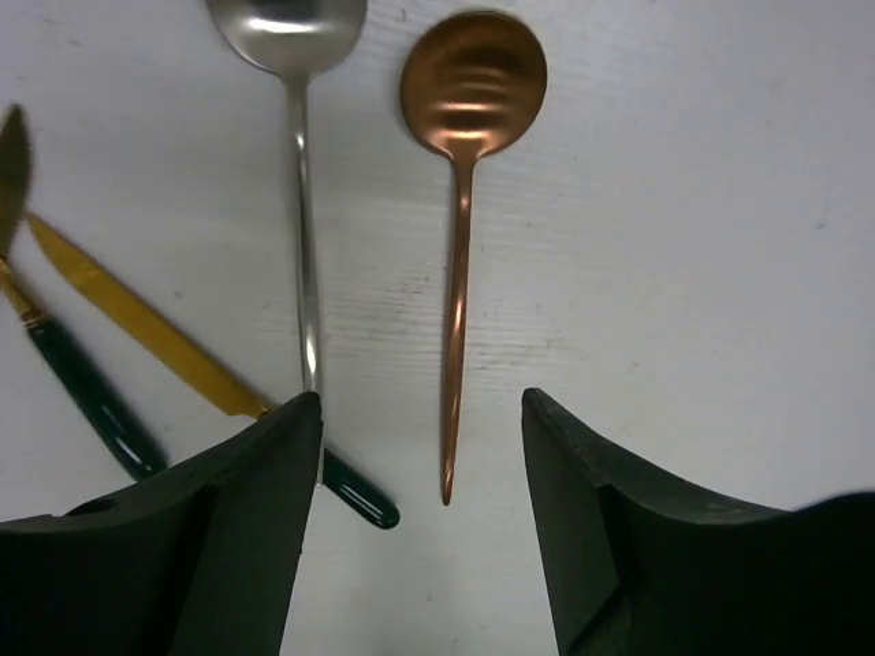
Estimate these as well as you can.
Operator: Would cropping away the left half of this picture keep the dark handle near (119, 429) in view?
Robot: No.
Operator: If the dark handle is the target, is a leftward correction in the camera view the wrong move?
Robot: No.
